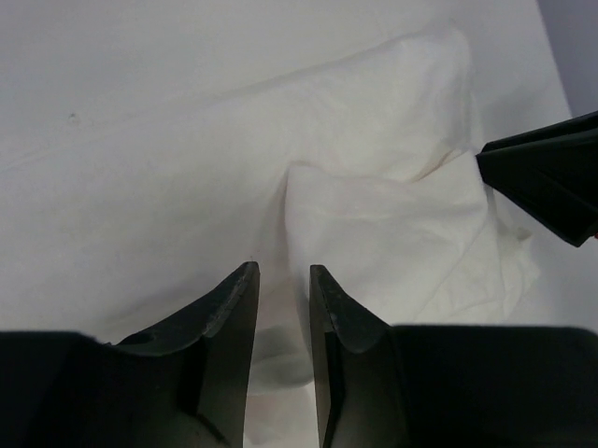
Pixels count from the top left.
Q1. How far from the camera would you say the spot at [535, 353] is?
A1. 3.2 centimeters

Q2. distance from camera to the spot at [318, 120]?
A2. 20.8 centimeters

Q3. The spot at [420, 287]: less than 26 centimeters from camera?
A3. yep

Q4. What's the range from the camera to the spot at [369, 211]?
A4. 21.1 centimeters

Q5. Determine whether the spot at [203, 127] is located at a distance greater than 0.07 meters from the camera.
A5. yep

